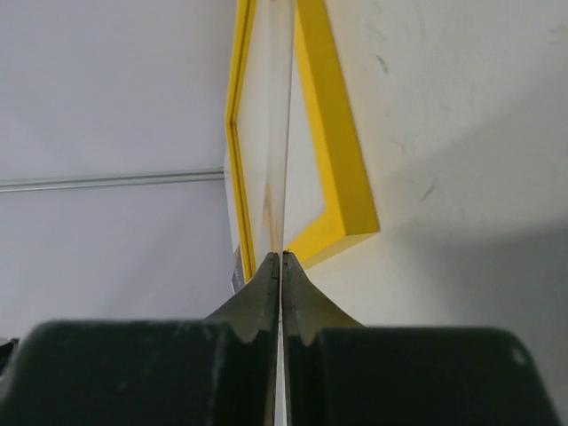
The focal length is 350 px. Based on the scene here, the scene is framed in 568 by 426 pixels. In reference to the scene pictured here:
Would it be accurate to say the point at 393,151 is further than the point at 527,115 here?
Yes

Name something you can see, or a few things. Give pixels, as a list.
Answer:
- clear sheet [279,160]

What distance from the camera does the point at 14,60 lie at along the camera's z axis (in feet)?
1.675

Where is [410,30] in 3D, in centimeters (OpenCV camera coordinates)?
(5.1, -7.6, 14.0)

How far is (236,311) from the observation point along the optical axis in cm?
8.4

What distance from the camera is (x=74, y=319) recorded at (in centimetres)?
87.3

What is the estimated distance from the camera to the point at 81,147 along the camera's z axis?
0.781 meters

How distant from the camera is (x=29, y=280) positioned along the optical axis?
2.857 ft

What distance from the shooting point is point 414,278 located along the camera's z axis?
0.152 m

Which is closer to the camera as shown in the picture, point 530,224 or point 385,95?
point 530,224

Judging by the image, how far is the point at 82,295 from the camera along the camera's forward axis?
889mm

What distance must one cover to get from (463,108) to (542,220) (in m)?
0.045

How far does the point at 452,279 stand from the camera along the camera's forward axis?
0.425ft

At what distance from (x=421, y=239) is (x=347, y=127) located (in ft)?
0.259

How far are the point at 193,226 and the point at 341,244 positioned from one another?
2.772ft

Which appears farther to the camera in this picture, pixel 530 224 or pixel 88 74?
pixel 88 74

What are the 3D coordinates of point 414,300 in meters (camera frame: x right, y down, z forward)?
(0.058, 0.037, 0.154)

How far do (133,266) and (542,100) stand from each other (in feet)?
3.219
